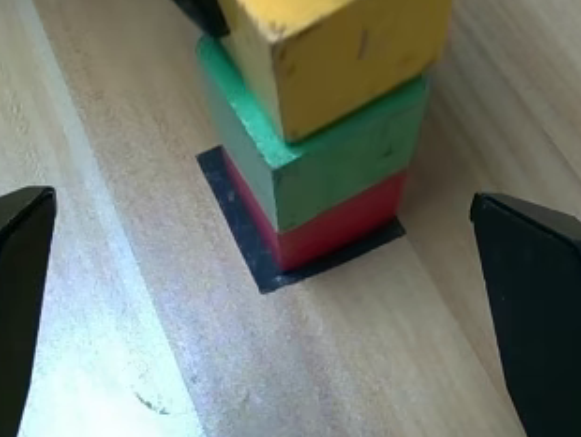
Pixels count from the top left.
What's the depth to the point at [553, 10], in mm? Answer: 276 mm.
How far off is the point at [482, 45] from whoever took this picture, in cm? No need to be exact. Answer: 27 cm.
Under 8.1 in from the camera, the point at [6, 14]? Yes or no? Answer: No.
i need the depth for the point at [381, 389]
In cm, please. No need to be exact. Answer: 22 cm.
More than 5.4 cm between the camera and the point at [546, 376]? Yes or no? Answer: Yes.
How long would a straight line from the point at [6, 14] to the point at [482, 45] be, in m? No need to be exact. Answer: 0.18 m.
